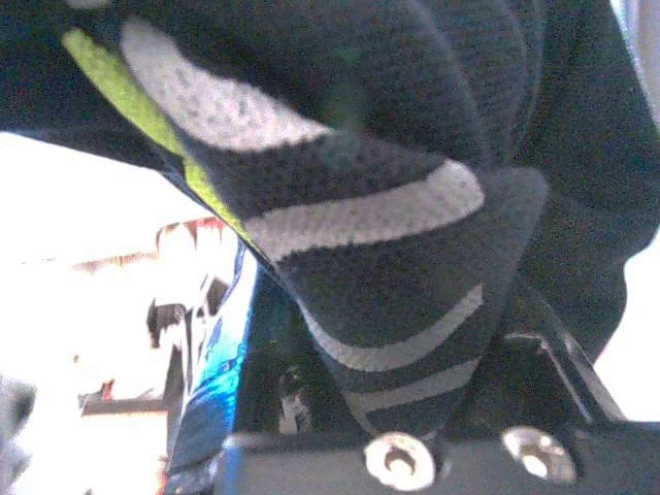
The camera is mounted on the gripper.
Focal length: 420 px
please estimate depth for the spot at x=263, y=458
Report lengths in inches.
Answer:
2.3 in
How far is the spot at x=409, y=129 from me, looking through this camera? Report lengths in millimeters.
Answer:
54 mm
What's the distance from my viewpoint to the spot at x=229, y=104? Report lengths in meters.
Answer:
0.055 m
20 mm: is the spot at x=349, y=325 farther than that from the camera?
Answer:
yep
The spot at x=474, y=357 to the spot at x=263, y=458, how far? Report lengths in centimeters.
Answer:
3.3 cm
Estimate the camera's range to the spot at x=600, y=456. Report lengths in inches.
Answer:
2.3 in
